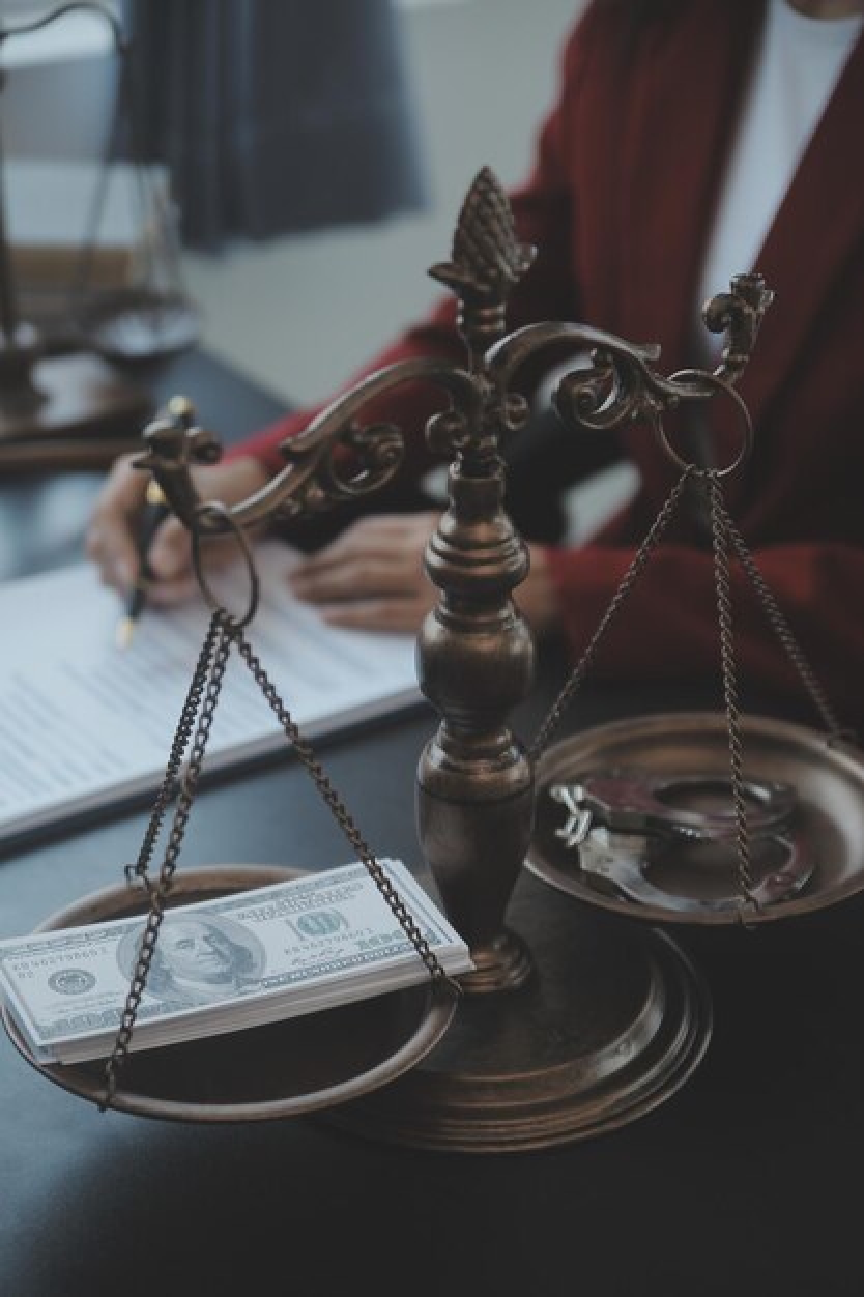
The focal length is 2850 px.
Estimate depth: the scale column at pixel 475,722. (in inches) Round it.
36 in.
I want to know how far the ornate scroll arm at pixel 305,450 is from the camera. (in inches) Round it.
33 in.
Along the viewing direction, how far away is the point at 454,608, in inches? Round it.
35 in.
Please tell me the depth of the point at 836,150 as seen from the camera. (in inches) Round it.
52 in.
I'd like the distance from the camera to the scale stand base at pixel 550,1043. (in inches) Round it.
37 in.
